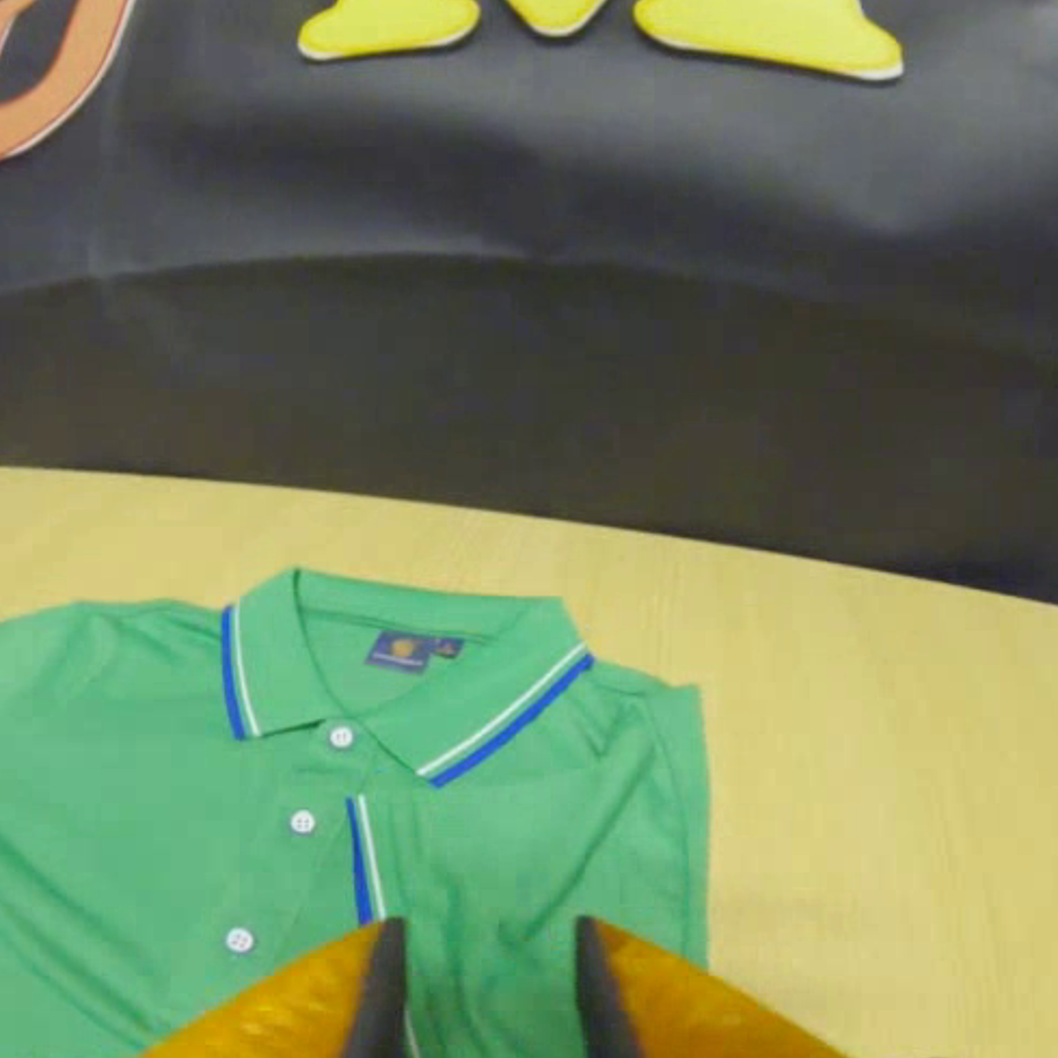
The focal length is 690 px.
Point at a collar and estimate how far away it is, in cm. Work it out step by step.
Pixel: (486, 692)
Opposite edges: (222, 659), (555, 699)
Apparent size = sqrt((555 - 222)^2 + (699 - 659)^2) = 335 px
Actual size: about 15.3 cm
Depth = focal length * actual size / apparent size = 690 * 15.3 / 335 = 31.5 cm
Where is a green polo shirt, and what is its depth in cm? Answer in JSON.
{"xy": [141, 789], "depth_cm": 23.9}
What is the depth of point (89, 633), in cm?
31.8
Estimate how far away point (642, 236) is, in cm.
30.3
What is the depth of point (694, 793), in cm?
25.5
